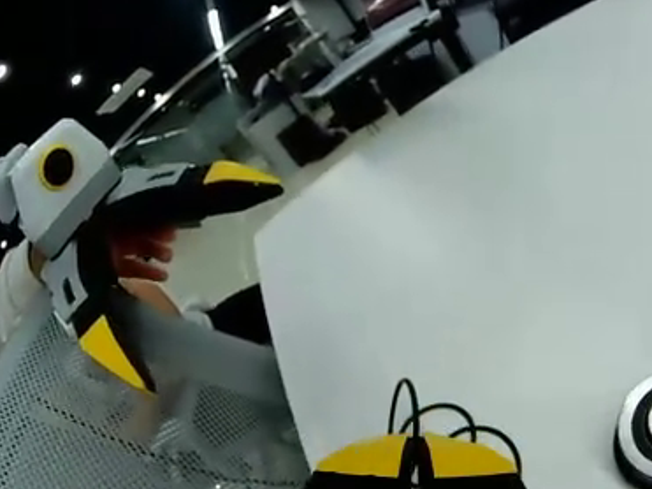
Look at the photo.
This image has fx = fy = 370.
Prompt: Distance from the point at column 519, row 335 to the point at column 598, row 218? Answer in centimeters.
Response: Approximately 8.8 centimeters.

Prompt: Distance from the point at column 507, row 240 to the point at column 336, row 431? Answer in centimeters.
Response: Approximately 15.5 centimeters.

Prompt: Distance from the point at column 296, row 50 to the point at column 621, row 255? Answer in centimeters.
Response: Approximately 398.8 centimeters.

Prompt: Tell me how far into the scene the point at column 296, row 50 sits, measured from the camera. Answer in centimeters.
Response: Its depth is about 353.7 centimeters.

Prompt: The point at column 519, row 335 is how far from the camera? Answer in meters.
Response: 0.158 meters, roughly.

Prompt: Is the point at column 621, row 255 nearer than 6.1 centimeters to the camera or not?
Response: No

